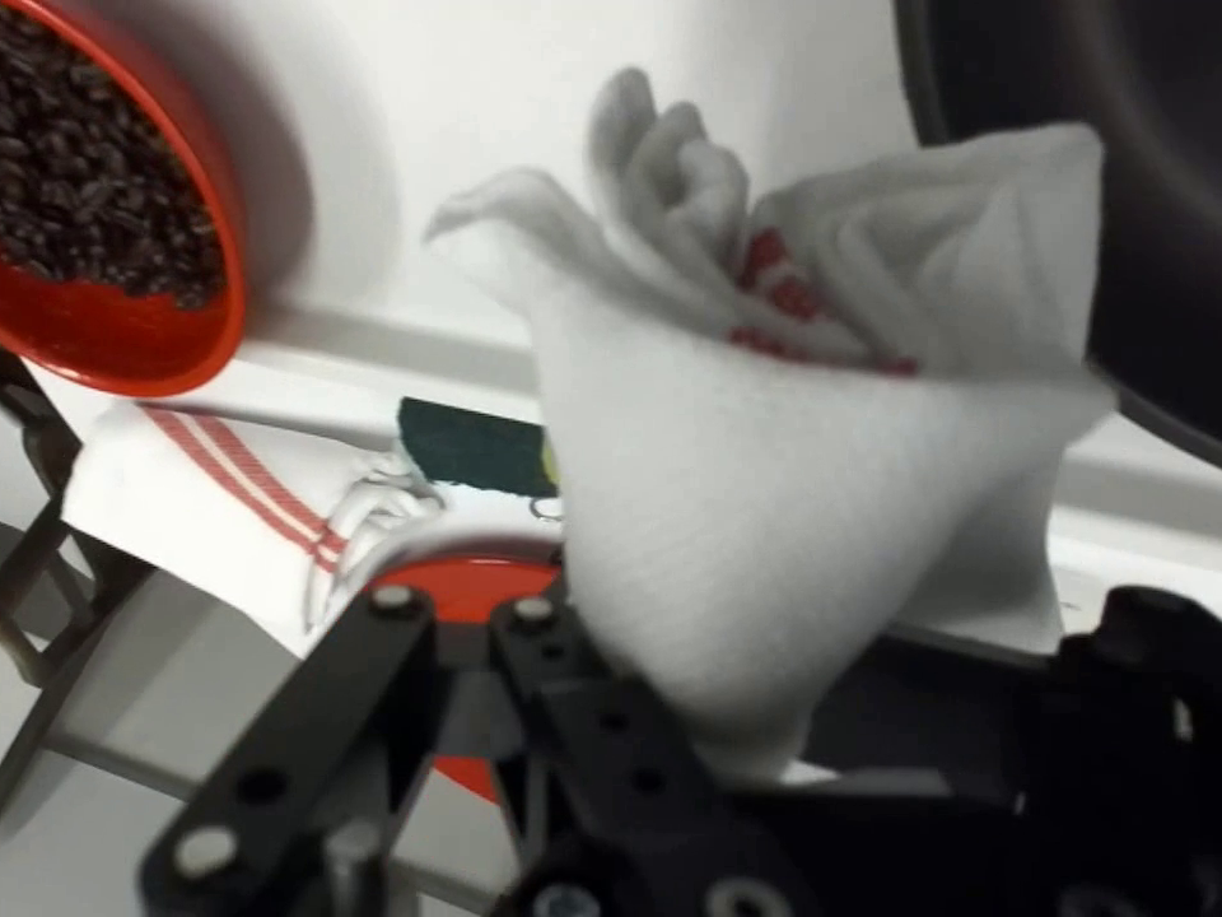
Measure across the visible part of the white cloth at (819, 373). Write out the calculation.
True span ≈ 8.0 cm
Edge pixels: (562, 479), (1095, 261)
Apparent span = sqrt((1095 - 562)^2 + (479 - 261)^2) = 576 px
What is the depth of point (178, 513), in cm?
47.2
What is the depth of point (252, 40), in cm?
32.0
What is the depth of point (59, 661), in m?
1.36
